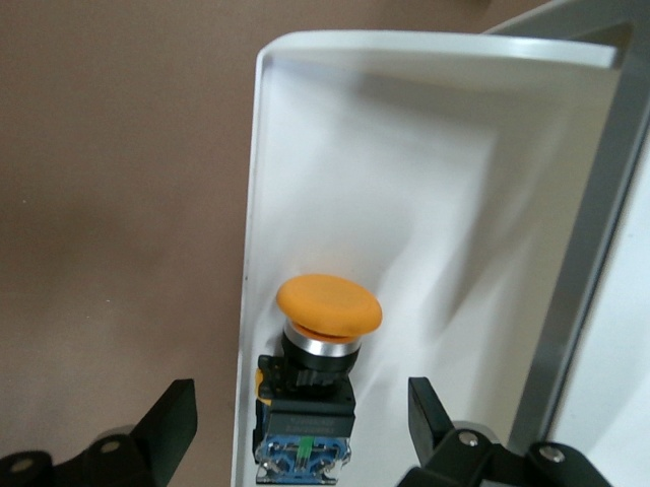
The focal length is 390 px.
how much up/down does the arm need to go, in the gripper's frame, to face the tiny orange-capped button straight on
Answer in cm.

up by 4

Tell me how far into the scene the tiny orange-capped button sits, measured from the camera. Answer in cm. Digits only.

13

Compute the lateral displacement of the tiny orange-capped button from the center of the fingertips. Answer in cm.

right by 1

